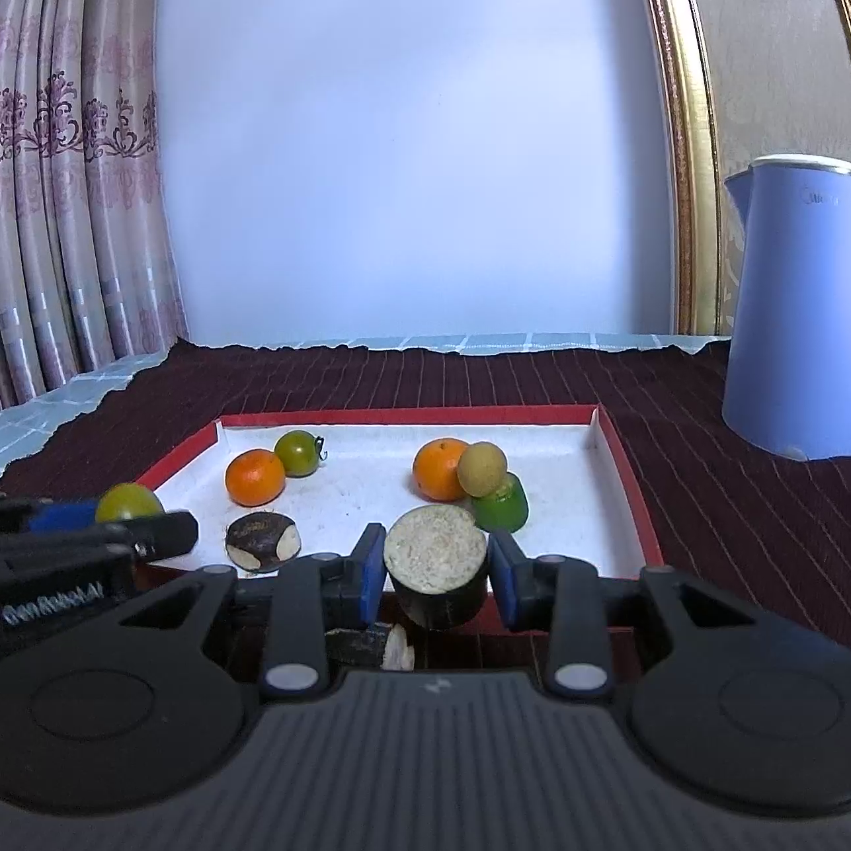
<question>Suppose the camera faces due south. Is the blue kettle on the east or west side of the small yellow fruit at column 485, row 465?</question>
<answer>West.</answer>
<question>To have a horizontal scan of the image reach the blue kettle before the small yellow fruit at column 485, row 465, should it begin at the left or right edge?</question>
<answer>Right.</answer>
